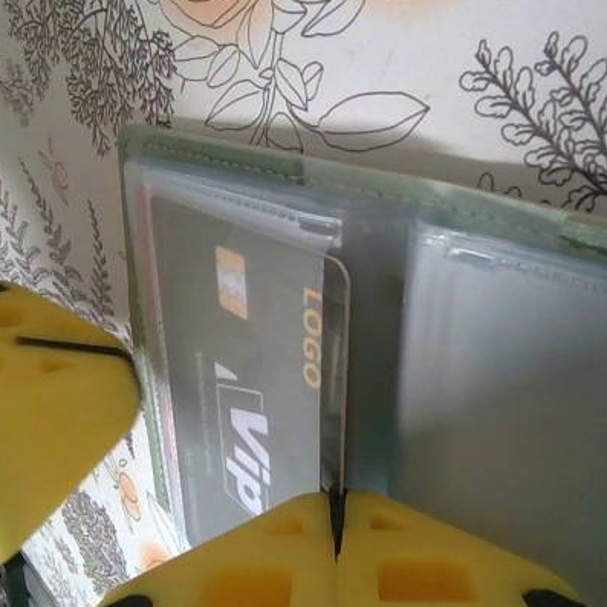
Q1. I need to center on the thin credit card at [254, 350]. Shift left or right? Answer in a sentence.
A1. Measured against the claw, the thin credit card at [254, 350] lies left.

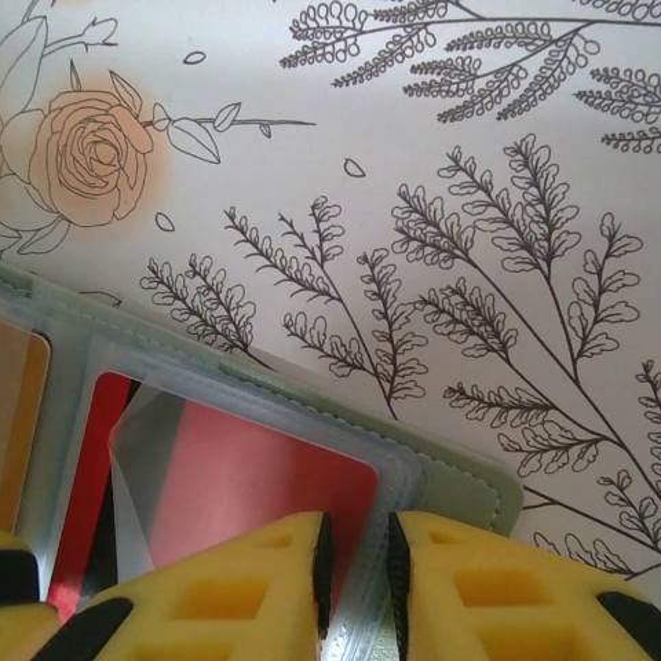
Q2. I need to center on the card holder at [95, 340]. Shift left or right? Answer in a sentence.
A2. Measured against the claw, the card holder at [95, 340] lies left.

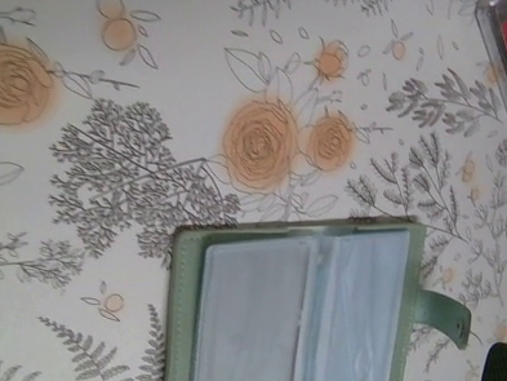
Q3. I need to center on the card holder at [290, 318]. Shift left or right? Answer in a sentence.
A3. Measured against the claw, the card holder at [290, 318] lies right.

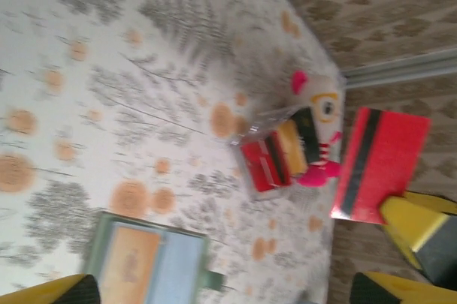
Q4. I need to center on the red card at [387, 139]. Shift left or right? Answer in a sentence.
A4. Measured against the claw, the red card at [387, 139] lies right.

